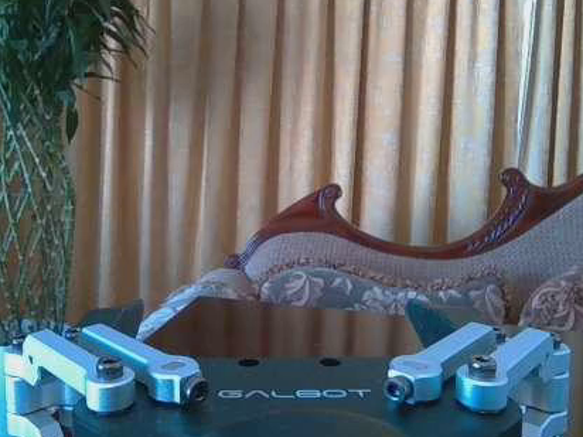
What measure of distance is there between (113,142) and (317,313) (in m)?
1.986

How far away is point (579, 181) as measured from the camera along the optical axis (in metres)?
1.755

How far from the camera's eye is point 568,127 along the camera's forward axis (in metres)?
2.246

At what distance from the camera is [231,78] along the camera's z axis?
235.7cm

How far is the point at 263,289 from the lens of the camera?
5.277ft

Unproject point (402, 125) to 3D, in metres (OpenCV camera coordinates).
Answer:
(0.449, -0.382, 2.286)

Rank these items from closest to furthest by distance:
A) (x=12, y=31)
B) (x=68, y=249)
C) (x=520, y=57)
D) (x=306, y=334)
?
(x=306, y=334) < (x=12, y=31) < (x=68, y=249) < (x=520, y=57)

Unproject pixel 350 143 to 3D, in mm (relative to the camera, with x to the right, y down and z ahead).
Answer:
(239, -311, 2307)

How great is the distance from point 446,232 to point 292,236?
80.7cm

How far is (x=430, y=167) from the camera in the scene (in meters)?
2.285

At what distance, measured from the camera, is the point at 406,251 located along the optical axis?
1799mm

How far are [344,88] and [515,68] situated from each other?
665 mm

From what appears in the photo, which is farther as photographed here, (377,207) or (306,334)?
(377,207)

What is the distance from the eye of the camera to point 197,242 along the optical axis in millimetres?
2476

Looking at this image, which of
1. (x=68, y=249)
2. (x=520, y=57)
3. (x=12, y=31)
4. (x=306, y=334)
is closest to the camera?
(x=306, y=334)

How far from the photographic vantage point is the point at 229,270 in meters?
1.830

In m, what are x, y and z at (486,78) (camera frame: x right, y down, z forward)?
(0.759, -0.551, 2.206)

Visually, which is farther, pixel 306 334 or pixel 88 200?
pixel 88 200

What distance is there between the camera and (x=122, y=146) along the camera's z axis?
7.990 feet

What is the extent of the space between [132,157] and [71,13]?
2.845ft

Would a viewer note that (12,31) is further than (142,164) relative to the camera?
No

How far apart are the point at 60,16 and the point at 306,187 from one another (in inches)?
45.68

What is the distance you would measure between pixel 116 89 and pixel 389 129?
1201 mm
